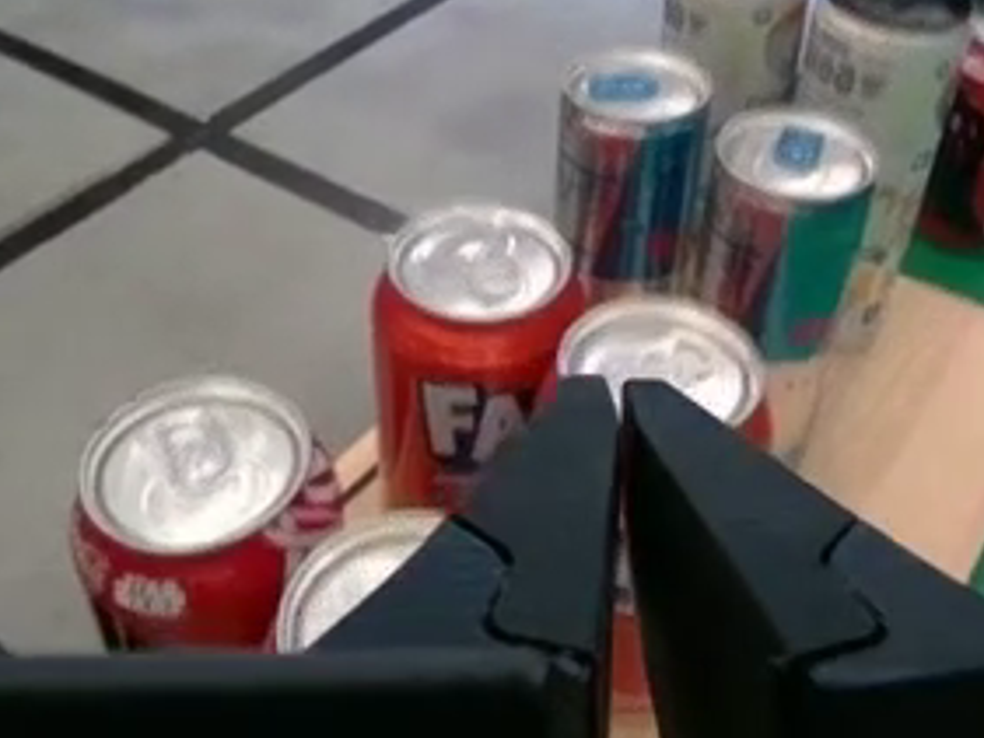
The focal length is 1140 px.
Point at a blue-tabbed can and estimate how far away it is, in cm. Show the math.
Position in the image: (793, 173)
Edge pixels: (703, 222), (856, 245)
Apparent size = √((856 - 703)² + (245 - 222)²) = 155 px
Physical size ≈ 4.9 cm
Distance = focal length × physical size / apparent size = 1140 × 4.9 / 155 = 36.0 cm
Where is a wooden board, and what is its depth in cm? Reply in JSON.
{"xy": [940, 400], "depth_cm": 46.9}
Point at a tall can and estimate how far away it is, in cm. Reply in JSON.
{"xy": [481, 295], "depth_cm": 32.3}
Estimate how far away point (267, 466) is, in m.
0.267
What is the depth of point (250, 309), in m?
1.670
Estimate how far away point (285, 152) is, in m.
2.010
